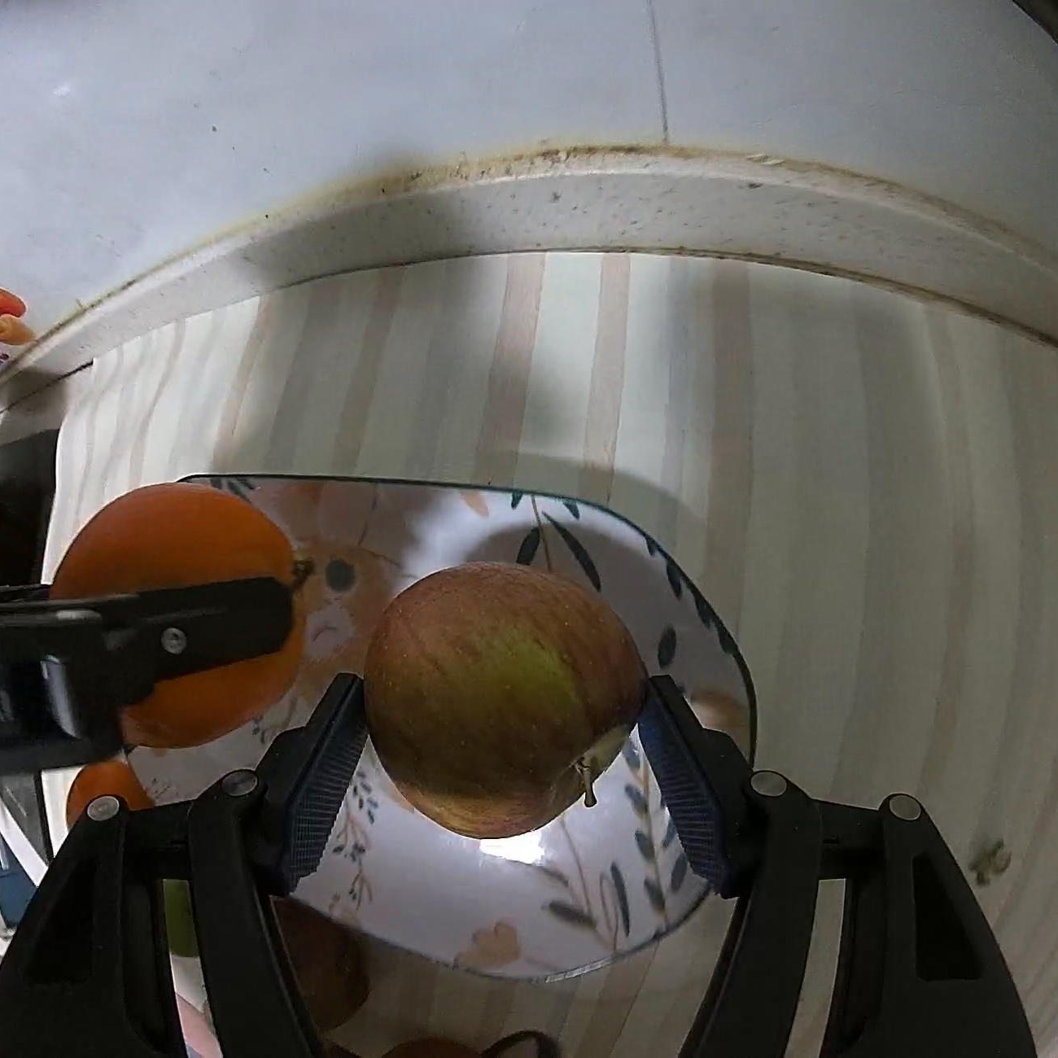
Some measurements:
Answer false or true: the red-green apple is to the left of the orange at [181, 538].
false
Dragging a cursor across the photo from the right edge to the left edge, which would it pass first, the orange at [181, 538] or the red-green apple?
the red-green apple
